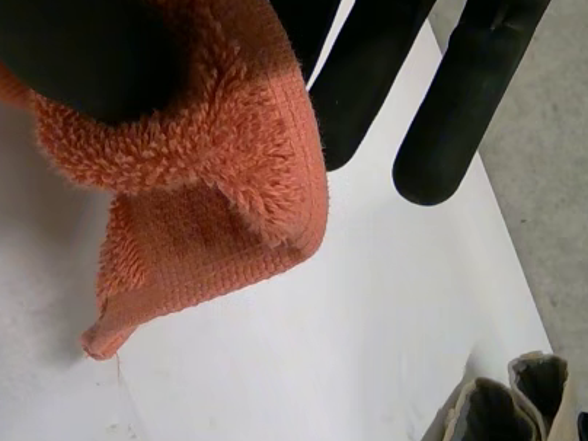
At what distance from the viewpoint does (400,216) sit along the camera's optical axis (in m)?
0.388

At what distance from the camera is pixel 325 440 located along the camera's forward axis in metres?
0.249

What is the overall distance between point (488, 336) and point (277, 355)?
289mm

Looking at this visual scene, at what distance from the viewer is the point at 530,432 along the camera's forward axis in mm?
345

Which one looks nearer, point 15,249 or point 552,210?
point 15,249

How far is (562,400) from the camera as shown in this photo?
12.49 inches

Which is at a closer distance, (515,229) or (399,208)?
(399,208)

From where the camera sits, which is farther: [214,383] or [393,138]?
[393,138]

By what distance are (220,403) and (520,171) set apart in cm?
51.5

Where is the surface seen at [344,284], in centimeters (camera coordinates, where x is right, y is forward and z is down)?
(2.5, 29.8, 3.2)

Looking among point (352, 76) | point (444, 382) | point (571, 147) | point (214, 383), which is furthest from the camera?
point (571, 147)

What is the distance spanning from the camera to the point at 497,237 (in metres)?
0.598

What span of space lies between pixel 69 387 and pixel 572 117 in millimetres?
573

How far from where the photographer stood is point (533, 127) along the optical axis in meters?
0.609

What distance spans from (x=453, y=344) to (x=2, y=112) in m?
0.332

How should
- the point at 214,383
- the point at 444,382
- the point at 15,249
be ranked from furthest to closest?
the point at 444,382, the point at 214,383, the point at 15,249

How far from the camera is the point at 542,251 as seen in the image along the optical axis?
64.0 cm

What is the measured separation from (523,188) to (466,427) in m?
0.356

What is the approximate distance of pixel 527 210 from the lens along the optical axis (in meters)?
0.636

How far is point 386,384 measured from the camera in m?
0.307

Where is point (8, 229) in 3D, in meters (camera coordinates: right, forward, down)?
(-0.078, 0.151, 0.002)

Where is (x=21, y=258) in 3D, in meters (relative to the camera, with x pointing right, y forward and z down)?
(-0.075, 0.153, 0.010)

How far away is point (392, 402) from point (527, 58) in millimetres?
430
